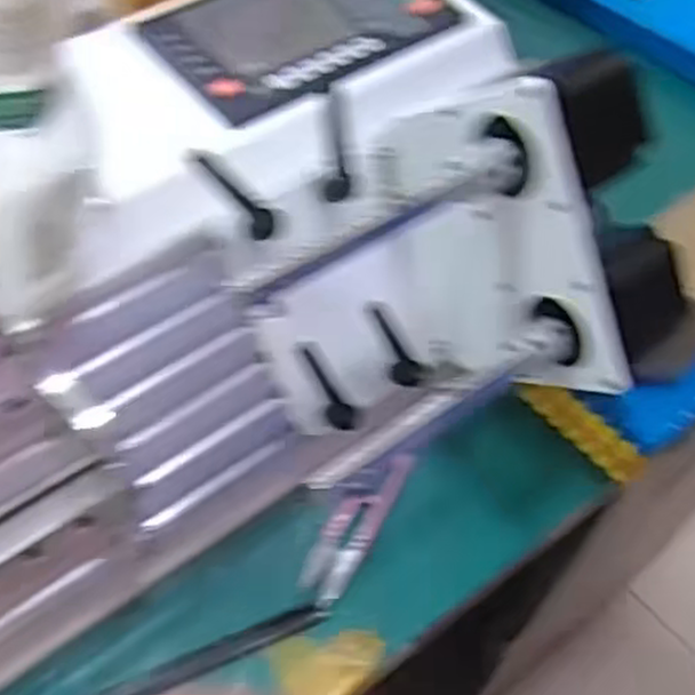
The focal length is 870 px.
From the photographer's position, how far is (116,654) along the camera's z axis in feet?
1.341

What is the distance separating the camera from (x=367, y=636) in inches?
16.76

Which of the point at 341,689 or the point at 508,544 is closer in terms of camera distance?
the point at 341,689

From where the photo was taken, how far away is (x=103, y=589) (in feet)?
1.310

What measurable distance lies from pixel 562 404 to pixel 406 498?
0.355 ft

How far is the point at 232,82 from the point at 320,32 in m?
0.065

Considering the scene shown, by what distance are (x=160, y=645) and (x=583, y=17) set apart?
68.2 cm

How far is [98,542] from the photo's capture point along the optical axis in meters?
0.386

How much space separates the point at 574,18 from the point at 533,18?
3.8 centimetres

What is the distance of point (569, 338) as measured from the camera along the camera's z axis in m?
0.401

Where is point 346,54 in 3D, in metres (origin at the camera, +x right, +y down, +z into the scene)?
(-0.001, -0.157, 0.486)

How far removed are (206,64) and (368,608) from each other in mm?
294

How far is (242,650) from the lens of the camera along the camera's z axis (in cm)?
41.4

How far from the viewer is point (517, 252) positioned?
40.8 centimetres

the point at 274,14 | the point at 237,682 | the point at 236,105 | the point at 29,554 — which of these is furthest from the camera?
the point at 274,14

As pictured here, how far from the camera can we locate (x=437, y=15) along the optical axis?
519mm

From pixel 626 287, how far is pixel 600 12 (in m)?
0.479

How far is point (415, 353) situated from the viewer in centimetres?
46.5

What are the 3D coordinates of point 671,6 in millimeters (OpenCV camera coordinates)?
(283, -297, 804)

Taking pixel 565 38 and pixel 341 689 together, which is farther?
pixel 565 38

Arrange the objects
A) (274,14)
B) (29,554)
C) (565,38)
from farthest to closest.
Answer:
(565,38) → (274,14) → (29,554)

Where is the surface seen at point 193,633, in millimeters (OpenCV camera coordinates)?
(-77, 144, 426)
